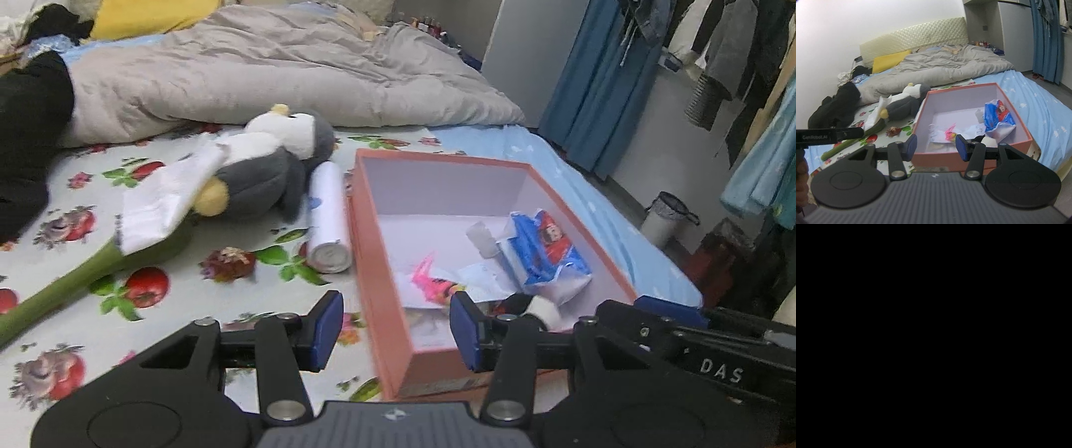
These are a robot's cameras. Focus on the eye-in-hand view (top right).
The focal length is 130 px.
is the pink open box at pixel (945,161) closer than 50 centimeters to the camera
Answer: Yes.
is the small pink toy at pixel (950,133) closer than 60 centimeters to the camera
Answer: Yes.
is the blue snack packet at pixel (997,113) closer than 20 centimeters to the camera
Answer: No.
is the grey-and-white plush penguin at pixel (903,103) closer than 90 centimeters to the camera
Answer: Yes.
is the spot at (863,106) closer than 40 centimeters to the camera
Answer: No.
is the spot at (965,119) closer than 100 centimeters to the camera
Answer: Yes.
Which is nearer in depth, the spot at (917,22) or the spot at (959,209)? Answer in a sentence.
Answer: The spot at (959,209) is the nearer one.
